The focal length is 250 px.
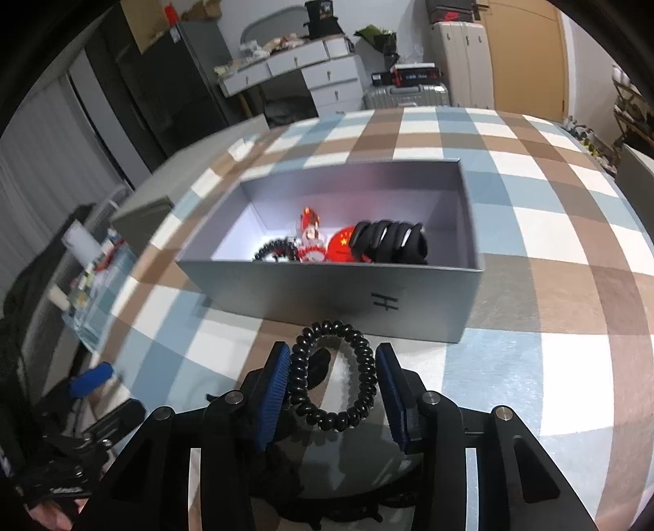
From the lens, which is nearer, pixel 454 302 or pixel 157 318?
pixel 454 302

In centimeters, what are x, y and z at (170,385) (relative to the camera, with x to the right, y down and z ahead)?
(-13.5, 8.4, 16.4)

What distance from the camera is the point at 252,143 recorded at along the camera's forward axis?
1.567 feet

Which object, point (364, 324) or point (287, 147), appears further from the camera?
point (287, 147)

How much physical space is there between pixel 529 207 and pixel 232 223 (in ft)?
0.883

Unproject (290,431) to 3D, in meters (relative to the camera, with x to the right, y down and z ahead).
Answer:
(-0.025, 0.084, 0.125)

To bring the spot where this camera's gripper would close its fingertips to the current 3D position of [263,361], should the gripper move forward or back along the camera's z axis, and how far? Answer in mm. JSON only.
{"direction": "forward", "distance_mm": 29}

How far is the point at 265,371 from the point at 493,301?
13.8 cm

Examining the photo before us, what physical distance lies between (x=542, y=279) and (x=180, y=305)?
0.315 m

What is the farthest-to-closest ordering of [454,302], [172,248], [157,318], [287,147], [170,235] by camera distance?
[287,147]
[170,235]
[172,248]
[157,318]
[454,302]

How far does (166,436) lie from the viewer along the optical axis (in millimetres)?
52

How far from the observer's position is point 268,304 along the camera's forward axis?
0.513ft

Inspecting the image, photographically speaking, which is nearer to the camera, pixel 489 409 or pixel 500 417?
pixel 500 417

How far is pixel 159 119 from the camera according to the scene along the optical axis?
150.4 centimetres

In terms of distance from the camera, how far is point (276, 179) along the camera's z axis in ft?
0.617

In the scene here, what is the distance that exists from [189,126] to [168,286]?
209.0 cm

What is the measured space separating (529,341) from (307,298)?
13.4 cm

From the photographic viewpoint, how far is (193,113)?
56.07 inches

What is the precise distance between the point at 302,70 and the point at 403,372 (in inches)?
68.41

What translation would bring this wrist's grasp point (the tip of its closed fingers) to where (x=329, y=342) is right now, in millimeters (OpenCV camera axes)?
(-4, 0, 25)

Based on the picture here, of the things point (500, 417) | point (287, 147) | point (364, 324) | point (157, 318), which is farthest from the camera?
point (287, 147)

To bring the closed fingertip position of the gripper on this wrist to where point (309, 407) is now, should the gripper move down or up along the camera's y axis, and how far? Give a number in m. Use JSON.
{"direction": "down", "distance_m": 0.019}

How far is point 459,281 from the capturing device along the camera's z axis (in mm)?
90

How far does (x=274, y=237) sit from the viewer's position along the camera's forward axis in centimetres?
23.4

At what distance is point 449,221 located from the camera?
0.564 feet

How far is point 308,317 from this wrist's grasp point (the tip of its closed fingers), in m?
0.033

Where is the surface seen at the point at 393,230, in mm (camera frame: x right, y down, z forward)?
(33, -29, 135)
